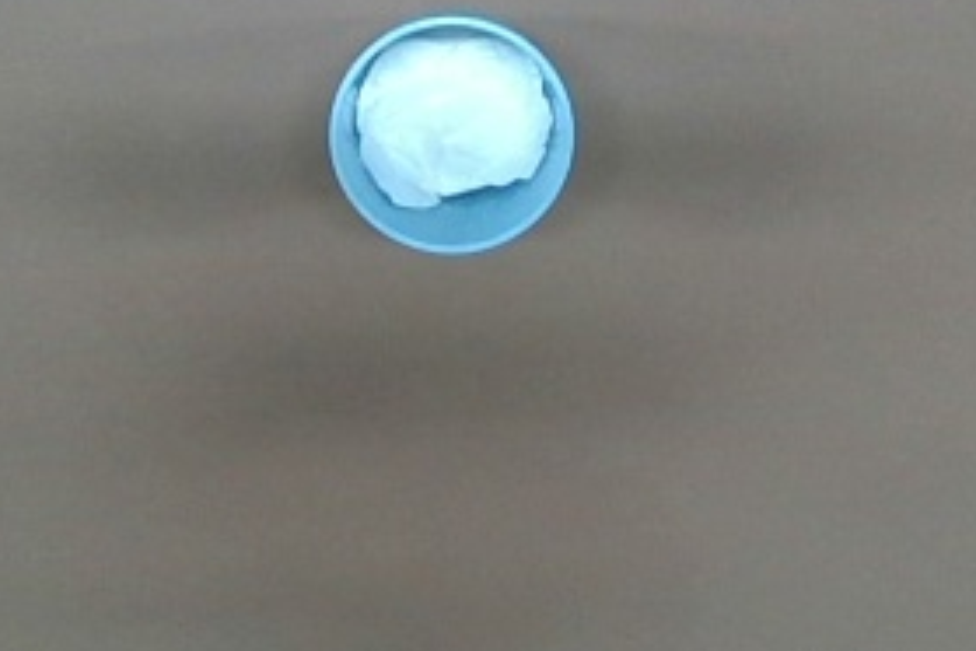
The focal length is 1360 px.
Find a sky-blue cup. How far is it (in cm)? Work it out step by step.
Location: (481, 222)
Opposite edges: (330, 134), (575, 134)
Size in pixels = 575 - 330 = 245 px
Real size ≈ 9.0 cm
Distance = focal length × real size / size in pixels = 1360 × 9.0 / 245 = 50.0 cm
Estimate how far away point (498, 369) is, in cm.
57.6
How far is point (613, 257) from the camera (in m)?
0.565
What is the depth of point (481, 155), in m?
0.494
